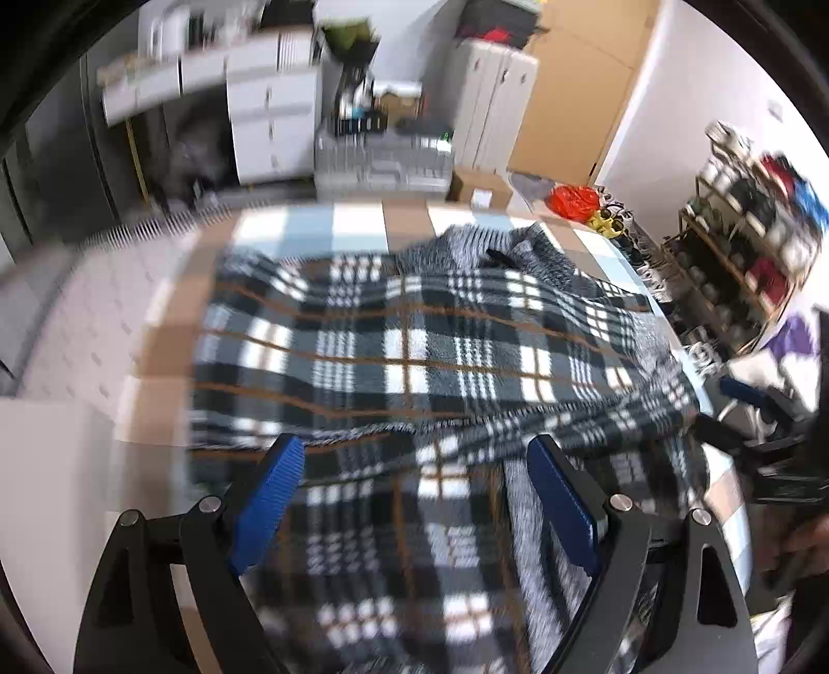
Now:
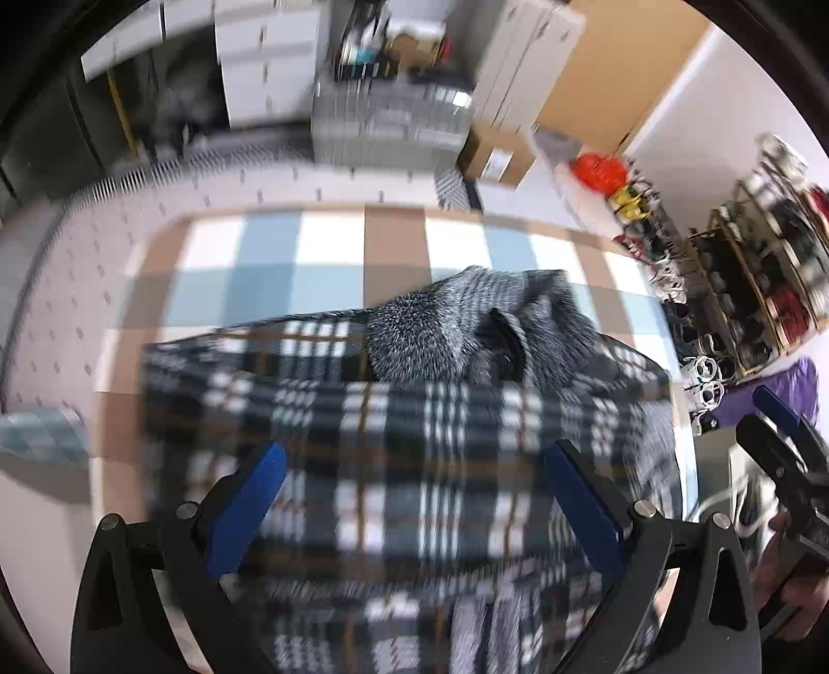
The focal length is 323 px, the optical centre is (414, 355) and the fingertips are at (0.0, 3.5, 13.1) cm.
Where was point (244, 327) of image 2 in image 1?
[299, 264]
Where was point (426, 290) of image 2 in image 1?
[436, 237]
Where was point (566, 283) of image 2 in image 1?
[541, 230]
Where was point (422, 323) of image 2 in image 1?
[437, 250]
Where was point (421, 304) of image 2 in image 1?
[434, 242]
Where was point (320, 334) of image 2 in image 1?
[361, 262]
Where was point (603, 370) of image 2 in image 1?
[585, 288]
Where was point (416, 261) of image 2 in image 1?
[426, 232]
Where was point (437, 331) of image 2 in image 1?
[449, 255]
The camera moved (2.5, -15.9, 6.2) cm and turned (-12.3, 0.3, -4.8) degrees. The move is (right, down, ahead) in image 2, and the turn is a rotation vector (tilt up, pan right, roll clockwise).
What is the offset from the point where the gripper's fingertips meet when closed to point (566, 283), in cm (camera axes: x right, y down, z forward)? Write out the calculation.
In image 1: (541, 230)
Lens distortion: too large to triangulate
Depth by eye ≈ 29.5 cm
Right of the camera ≈ 15.3 cm
Down from the camera ≈ -7.2 cm
From the fingertips = (right, down, depth) − fingertips = (15.3, -7.2, 29.5) − (0.0, 3.5, 13.1) = (15.3, -10.7, 16.4) cm
Between the fingers? no
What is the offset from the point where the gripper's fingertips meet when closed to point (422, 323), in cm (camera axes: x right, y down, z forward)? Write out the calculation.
In image 1: (437, 250)
Lens distortion: small
Corrected for the turn = (437, 250) rotated by (12.3, -0.3, 4.8) degrees = (450, 169)
Shift in y = 169 − 323 = -154 px
Pixels from centre = 169 − 355 = -186 px
Depth = (focal length × move down − pixels from centre × move ahead) / shift = (323 × (-15.9) − (-186) × 6.2) / (-154) = (-5135.7 − (-1153.2)) / (-154) = -3982.5 / (-154) = 25.9 cm
Right of the camera = (x − centre x) × depth / focal length = (422 − 414) × 25.9 / 323 = 0.6 cm
Down from the camera = (y − centre y) × depth / focal length = (323 − 355) × 25.9 / 323 = -2.6 cm
From the fingertips = (right, down, depth) − fingertips = (0.6, -2.6, 25.9) − (0.0, 3.5, 13.1) = (0.6, -6.1, 12.8) cm
Between the fingers? no
